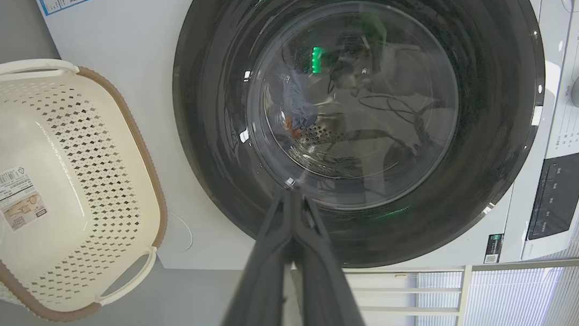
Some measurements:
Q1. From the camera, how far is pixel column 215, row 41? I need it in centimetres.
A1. 30.0 centimetres.

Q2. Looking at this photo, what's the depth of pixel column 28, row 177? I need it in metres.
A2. 0.357 metres.

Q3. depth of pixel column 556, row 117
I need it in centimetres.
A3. 29.7 centimetres.

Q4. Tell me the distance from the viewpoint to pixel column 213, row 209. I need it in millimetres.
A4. 464 millimetres.

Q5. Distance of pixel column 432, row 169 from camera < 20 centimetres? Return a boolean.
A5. False

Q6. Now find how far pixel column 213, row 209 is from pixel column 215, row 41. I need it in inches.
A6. 11.0 inches.

